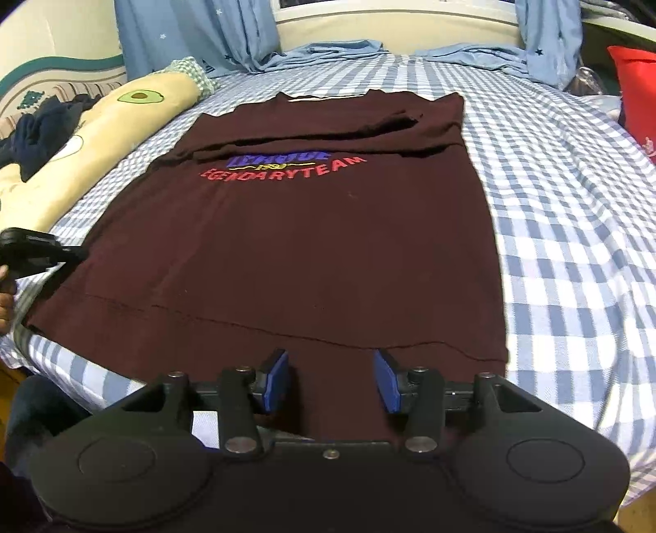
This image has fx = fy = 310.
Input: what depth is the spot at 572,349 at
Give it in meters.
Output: about 0.160m
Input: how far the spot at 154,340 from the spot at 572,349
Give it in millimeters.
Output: about 307mm
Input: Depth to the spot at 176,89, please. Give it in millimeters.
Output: about 722mm
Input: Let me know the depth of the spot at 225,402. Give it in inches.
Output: about 3.0in
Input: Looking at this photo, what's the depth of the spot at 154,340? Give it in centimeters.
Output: about 20.4cm
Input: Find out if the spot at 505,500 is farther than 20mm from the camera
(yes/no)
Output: yes
